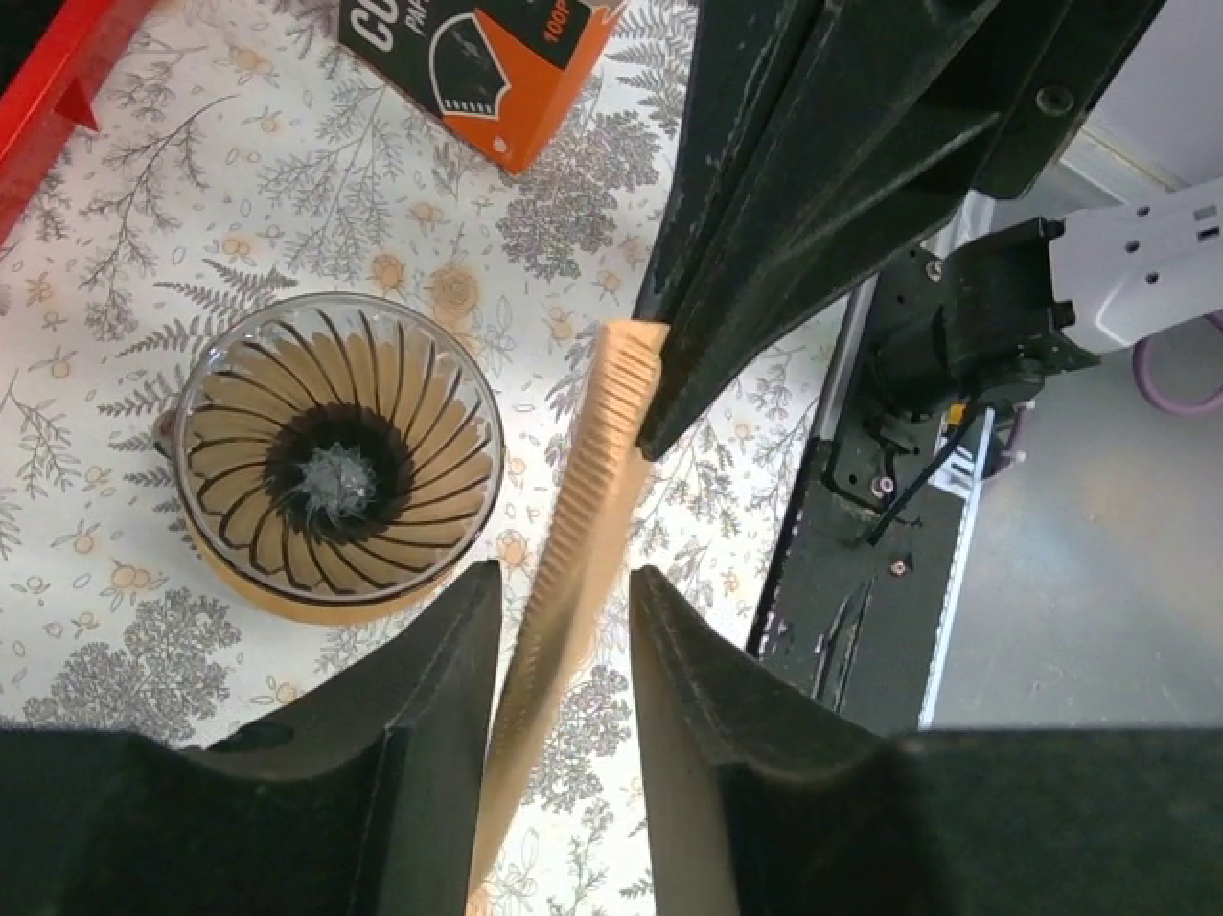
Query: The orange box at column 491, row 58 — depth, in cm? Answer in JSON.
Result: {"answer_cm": 43.5}
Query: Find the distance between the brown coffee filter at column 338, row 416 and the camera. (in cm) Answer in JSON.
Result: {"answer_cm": 33.7}
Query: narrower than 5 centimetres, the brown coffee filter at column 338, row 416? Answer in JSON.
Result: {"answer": false}
